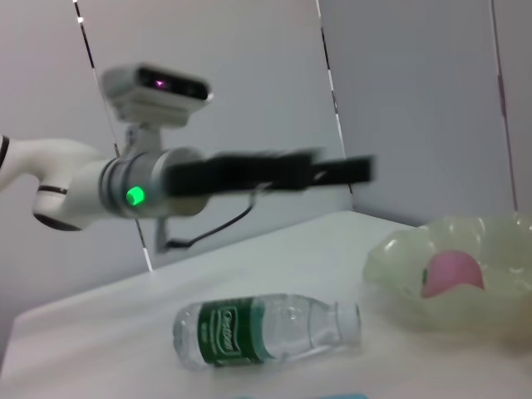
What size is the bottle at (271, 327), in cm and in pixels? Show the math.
True size ≈ 17.8 cm
Endpoints: (174, 338), (359, 319)
Size in the image = sqrt((359 - 174)^2 + (338 - 319)^2) = 186 px
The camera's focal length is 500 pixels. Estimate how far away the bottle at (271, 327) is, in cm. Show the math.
Depth = focal length * true size / size in the image = 500 * 17.8 / 186 = 47.8 cm
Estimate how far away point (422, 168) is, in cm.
75.6
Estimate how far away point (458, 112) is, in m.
0.651
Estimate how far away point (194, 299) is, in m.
0.691
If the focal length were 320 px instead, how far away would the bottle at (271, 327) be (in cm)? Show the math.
Depth = focal length * true size / size in the image = 320 * 17.8 / 186 = 30.6 cm
